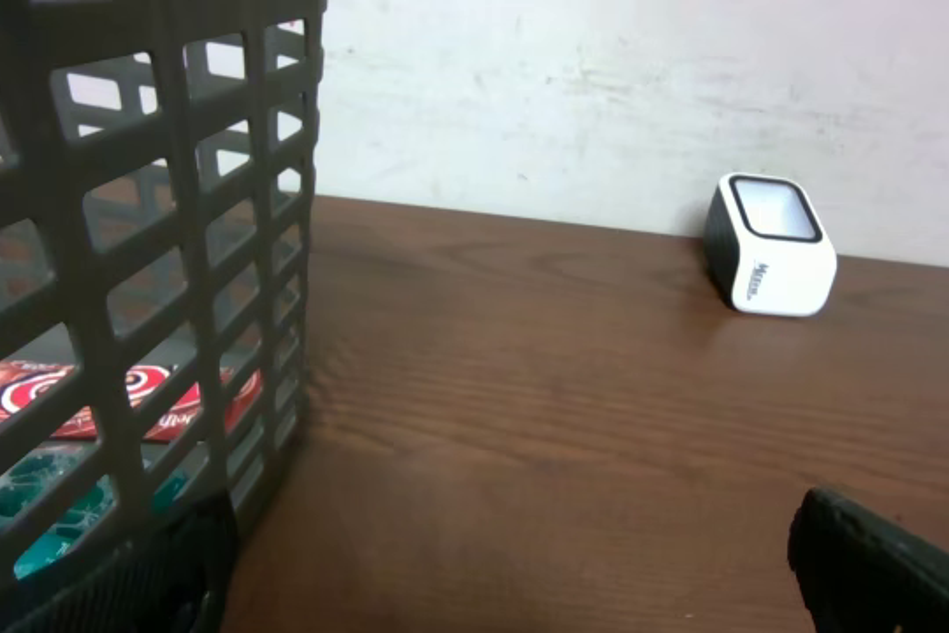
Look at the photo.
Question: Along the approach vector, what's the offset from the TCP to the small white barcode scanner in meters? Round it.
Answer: Around 0.38 metres.

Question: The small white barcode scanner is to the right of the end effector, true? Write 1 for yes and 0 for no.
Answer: 1

